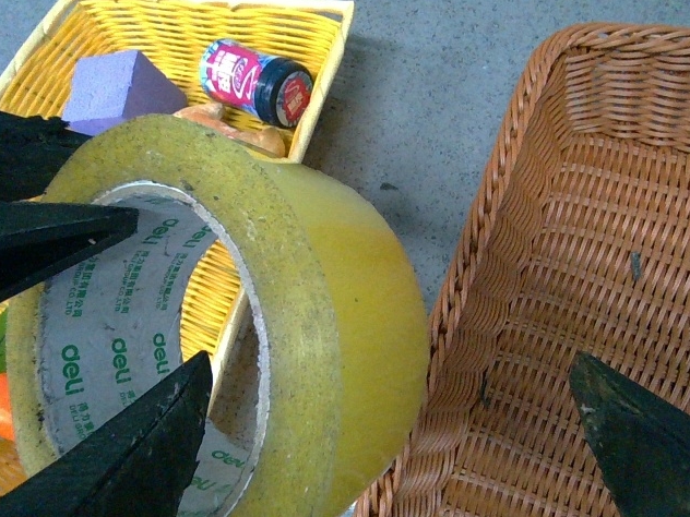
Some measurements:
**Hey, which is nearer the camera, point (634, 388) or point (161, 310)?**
Point (634, 388)

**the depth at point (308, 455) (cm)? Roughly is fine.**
8 cm

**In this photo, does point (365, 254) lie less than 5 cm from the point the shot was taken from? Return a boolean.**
False

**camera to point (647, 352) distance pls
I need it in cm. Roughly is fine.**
23 cm

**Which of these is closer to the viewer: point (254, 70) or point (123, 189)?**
Point (123, 189)

